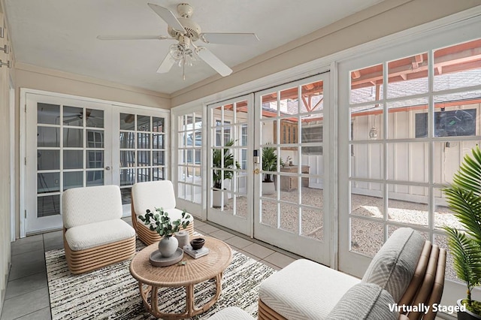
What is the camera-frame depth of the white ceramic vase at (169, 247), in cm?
178.4
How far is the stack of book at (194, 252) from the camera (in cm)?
188.9
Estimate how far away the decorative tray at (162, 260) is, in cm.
175.9
